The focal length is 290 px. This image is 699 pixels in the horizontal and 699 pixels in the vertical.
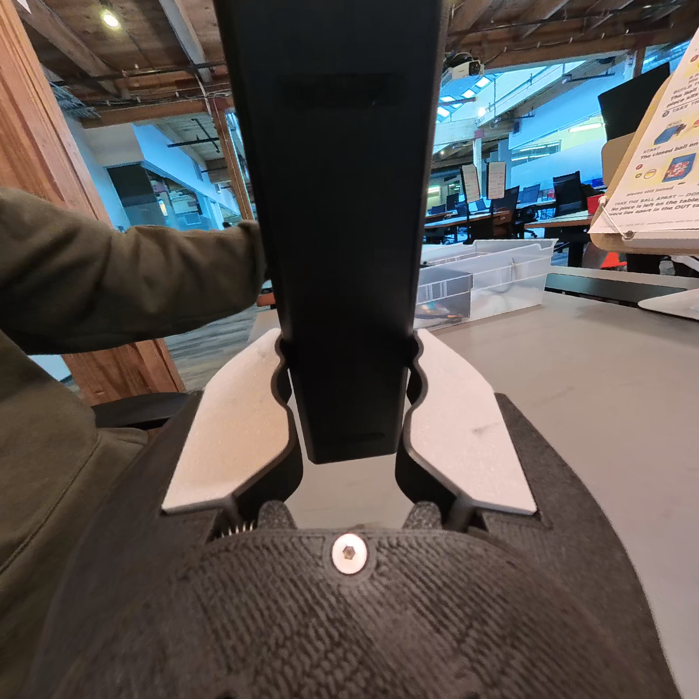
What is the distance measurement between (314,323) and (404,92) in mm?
67

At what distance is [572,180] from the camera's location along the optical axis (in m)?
3.592

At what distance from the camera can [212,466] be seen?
68mm

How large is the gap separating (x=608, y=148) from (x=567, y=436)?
2.162 metres

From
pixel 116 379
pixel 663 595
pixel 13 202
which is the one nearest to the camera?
pixel 663 595

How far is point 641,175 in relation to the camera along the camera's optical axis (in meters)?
0.361

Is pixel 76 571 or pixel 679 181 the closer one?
pixel 76 571

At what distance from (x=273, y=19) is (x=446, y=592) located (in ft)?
0.365

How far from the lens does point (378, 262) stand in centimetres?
9.3

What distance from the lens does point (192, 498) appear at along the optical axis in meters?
0.062

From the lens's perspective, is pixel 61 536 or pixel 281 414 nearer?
pixel 281 414

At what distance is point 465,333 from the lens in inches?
17.20

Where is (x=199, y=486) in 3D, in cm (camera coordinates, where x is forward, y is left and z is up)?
(6.4, 3.3, -3.0)

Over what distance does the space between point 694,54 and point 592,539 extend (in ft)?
1.951

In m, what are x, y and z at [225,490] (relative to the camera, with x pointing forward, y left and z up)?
(0.064, 0.027, -0.030)

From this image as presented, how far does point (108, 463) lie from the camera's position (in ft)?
0.850

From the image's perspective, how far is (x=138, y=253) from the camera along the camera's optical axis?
1.159 ft

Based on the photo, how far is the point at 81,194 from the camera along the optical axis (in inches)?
27.86

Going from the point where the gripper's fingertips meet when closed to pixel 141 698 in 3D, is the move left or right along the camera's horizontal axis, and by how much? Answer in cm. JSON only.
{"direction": "left", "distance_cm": 2.6}

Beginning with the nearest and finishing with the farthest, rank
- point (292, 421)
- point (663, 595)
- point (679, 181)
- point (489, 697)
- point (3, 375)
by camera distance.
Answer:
1. point (489, 697)
2. point (292, 421)
3. point (663, 595)
4. point (3, 375)
5. point (679, 181)

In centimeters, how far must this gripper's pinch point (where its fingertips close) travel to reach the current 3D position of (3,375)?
30.2

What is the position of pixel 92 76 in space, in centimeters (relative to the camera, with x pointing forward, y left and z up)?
(363.4, 318.7, 338.6)

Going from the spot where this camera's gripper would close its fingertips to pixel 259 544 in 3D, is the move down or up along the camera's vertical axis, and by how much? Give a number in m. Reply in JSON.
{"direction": "down", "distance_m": 0.042}

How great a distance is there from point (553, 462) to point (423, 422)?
0.031 m

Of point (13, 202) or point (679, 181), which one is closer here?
point (13, 202)

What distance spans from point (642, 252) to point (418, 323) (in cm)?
28.0

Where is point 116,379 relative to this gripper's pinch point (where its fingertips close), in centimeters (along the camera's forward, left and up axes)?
(63.8, 62.2, -8.7)
